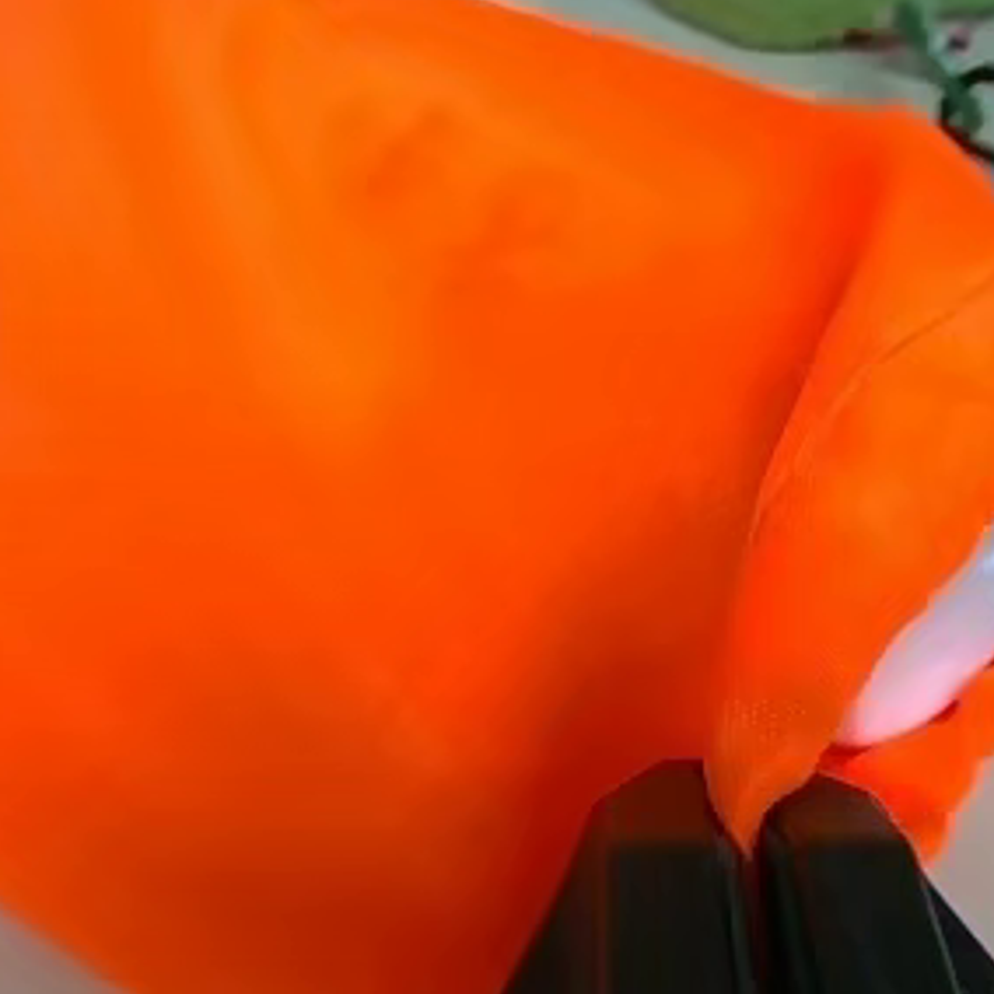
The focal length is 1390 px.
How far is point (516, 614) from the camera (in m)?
0.129
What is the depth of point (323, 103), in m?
0.164
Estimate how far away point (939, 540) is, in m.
0.089
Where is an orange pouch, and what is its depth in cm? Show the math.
Location: (278, 229)
Edges: (38, 929), (601, 35)
Size in the image = sqrt((601 - 38)^2 + (929 - 35)^2) = 1057 px
Actual size: about 11.6 cm
Distance = focal length * actual size / size in the image = 1390 * 11.6 / 1057 = 15.3 cm
